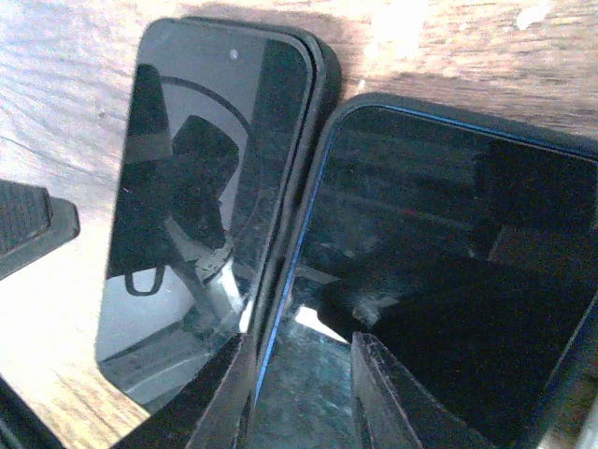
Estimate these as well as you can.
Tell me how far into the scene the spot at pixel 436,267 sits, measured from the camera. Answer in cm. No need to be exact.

9

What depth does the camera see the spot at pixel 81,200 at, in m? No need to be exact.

0.19

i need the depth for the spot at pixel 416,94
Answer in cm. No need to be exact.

10

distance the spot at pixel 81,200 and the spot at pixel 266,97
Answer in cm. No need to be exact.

14

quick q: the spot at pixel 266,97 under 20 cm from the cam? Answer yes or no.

yes

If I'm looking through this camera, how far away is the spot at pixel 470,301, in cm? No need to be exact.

8

